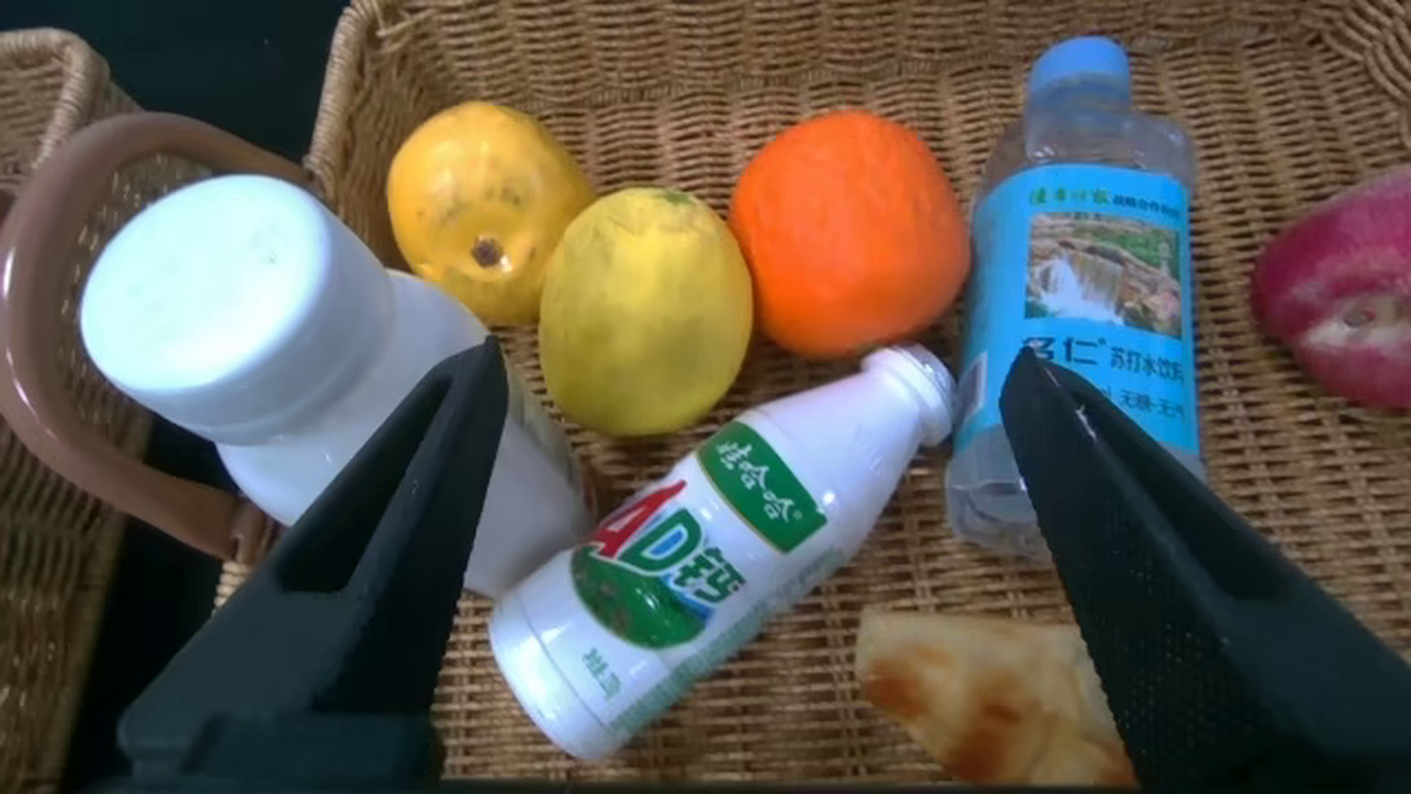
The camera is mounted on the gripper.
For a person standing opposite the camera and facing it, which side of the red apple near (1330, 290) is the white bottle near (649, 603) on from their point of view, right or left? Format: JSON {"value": "right"}
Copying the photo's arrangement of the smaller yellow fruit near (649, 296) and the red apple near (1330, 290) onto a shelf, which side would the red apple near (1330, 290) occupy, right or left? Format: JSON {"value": "right"}
